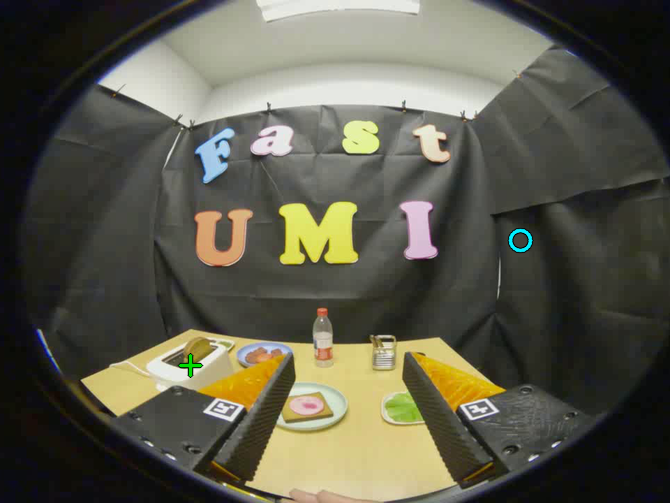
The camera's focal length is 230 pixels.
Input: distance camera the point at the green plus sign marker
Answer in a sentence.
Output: I'd say 0.312 metres.
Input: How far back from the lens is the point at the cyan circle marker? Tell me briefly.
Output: Depth: 0.745 metres.
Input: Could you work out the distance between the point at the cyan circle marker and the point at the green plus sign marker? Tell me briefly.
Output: Around 1.237 metres.
